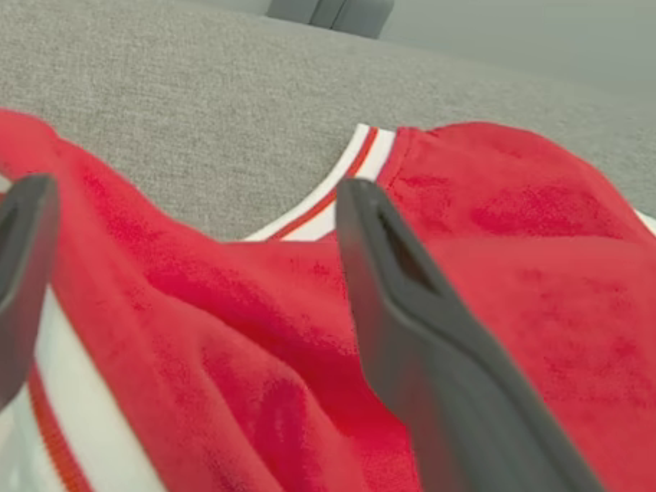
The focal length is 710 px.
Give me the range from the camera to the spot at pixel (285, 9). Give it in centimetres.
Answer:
61.8 centimetres
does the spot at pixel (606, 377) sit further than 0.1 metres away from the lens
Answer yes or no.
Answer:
yes
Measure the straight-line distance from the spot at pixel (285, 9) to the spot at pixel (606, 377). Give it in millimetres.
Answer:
489 millimetres
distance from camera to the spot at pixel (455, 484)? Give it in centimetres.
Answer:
7.4 centimetres
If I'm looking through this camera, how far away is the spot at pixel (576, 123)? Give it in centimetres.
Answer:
35.0 centimetres
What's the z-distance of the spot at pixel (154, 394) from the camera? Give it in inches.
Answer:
4.1 inches
